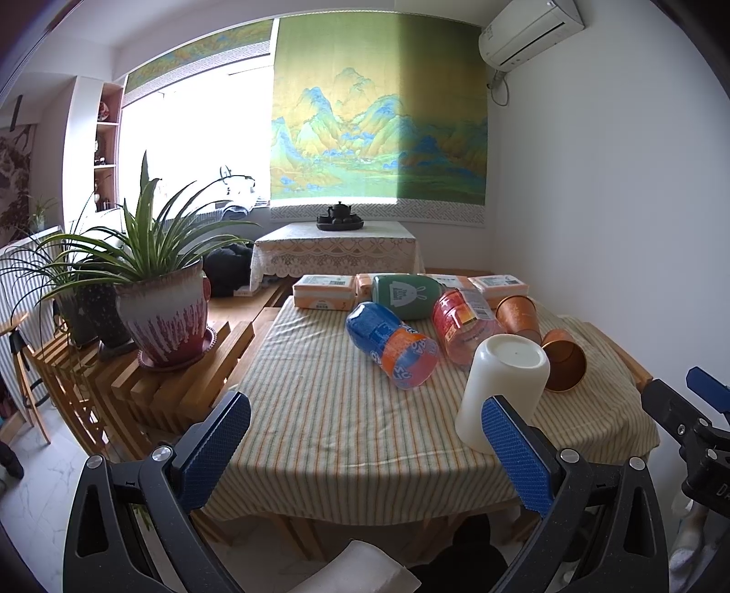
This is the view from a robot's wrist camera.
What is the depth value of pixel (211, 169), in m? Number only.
2.056
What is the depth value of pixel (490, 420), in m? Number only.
0.100
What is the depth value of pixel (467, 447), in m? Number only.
0.233
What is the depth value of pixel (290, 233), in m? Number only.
1.276
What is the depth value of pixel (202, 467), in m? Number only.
0.066
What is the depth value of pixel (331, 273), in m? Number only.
1.195
